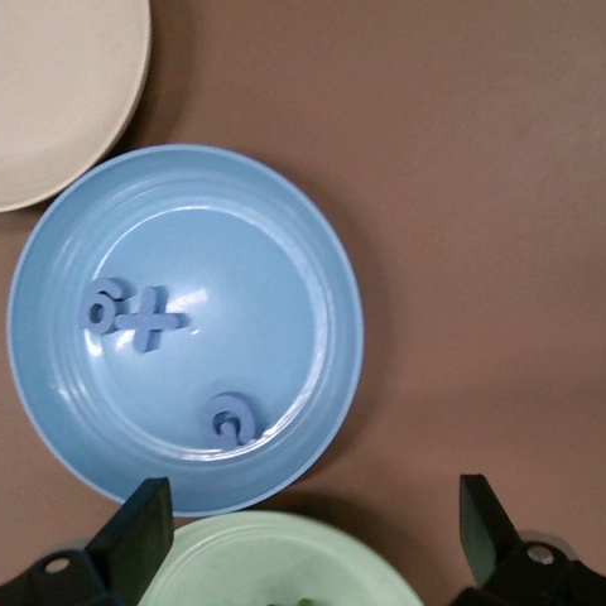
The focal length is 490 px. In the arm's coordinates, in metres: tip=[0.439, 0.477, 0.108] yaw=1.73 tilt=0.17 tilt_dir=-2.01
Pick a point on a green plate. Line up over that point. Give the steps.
Green plate: pixel (248, 558)
Where the gripper would land: (357, 407)
Offset right in the picture ≈ -0.065 m
Offset up in the picture ≈ -0.088 m
Picture right, in the arm's axes = (cos(yaw), sin(yaw)) = (cos(1.73), sin(1.73)) = (-0.159, 0.987)
Picture up, in the arm's axes = (-sin(yaw), cos(yaw)) = (-0.987, -0.159)
Move = offset right * picture right + offset up * picture up = -0.065 * (-0.159, 0.987) + (-0.088) * (-0.987, -0.159) = (0.097, -0.050) m
Target = tip + move = (0.439, 0.477) + (0.097, -0.050) = (0.536, 0.427) m
Distance to move = sqrt(0.097^2 + (-0.050)^2) = 0.109 m
Lined up before the move (within 0.02 m)? 0.109 >= 0.02, so no
